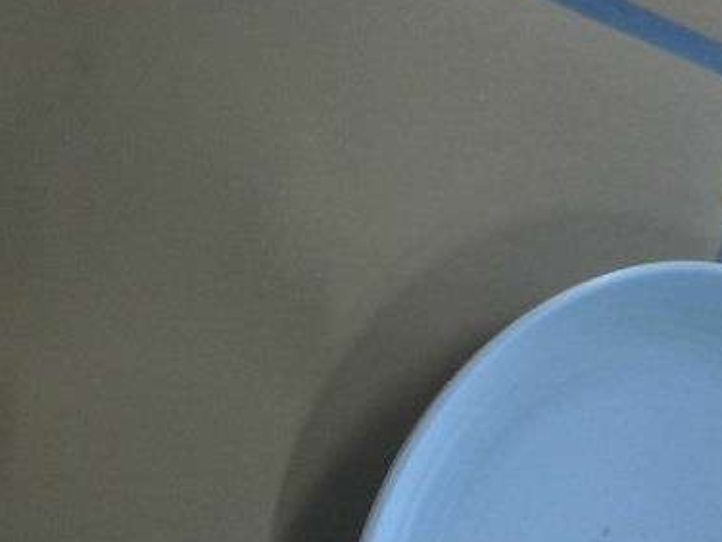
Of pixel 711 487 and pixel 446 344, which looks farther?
pixel 711 487

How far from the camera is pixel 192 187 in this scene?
0.220m

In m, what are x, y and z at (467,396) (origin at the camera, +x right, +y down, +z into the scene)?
(0.027, 0.031, 0.223)

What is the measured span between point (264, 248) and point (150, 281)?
28 millimetres

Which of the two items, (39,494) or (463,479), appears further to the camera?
(463,479)

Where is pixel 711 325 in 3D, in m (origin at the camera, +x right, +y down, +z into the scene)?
(0.104, 0.016, 0.259)

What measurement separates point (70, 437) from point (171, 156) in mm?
69

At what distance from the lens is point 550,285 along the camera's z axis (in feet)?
0.834

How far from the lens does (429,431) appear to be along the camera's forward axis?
21.7 centimetres

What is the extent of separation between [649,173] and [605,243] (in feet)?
0.088

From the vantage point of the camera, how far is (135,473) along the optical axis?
0.217 m

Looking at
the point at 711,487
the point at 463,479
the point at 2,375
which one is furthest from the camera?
the point at 711,487

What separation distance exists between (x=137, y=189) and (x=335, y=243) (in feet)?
0.166

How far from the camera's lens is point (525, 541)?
24.9cm

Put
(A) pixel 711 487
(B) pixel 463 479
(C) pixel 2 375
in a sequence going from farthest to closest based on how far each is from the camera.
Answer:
(A) pixel 711 487 > (B) pixel 463 479 > (C) pixel 2 375

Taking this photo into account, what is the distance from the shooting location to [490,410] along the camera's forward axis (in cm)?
23.4

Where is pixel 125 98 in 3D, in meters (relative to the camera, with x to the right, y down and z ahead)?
(-0.056, -0.041, 0.215)

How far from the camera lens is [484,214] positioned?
0.811ft

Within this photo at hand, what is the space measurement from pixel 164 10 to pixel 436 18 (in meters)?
0.073

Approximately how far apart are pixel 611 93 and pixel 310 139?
95 millimetres

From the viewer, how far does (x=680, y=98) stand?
0.270 meters

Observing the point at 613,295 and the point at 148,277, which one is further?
the point at 613,295

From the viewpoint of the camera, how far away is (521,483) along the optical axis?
0.811ft
